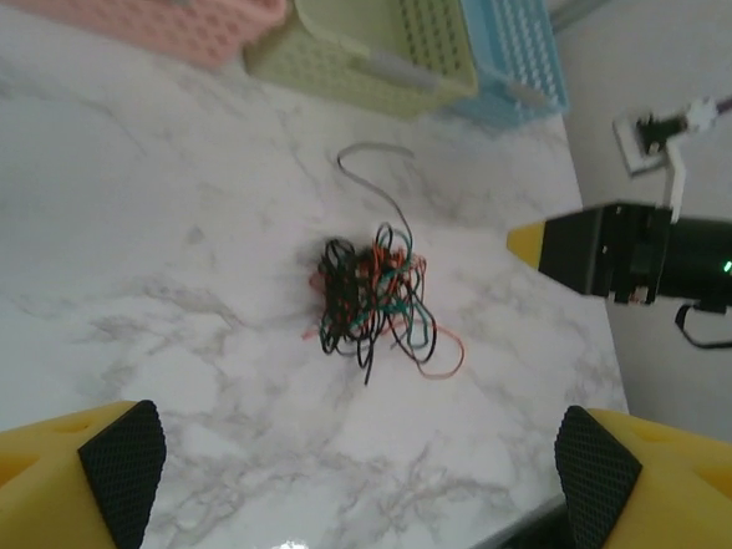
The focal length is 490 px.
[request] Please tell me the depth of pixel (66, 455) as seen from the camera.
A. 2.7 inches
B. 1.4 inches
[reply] A
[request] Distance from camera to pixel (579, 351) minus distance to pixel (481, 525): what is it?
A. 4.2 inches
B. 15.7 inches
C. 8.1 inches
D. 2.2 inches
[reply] C
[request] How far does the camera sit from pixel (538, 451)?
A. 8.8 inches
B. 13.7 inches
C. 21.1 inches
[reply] C
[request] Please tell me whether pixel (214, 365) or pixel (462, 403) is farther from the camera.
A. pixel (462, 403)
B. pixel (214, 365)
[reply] A
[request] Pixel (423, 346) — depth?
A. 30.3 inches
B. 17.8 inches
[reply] B
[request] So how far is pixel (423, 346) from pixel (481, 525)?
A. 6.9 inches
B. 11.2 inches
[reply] A
